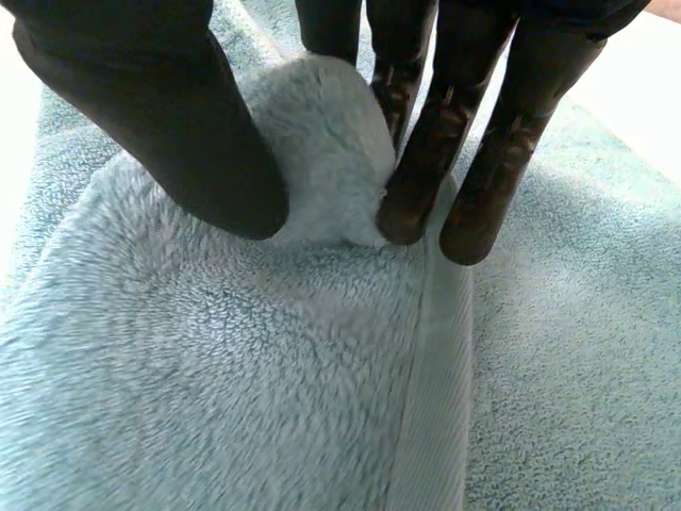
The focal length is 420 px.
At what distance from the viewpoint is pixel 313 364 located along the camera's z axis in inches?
4.74

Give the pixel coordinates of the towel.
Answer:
(318, 181)

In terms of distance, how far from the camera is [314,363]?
0.396 ft

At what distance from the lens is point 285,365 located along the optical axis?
4.71 inches

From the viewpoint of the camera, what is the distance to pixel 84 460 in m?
0.105

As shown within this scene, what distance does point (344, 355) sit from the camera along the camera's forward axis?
0.400ft
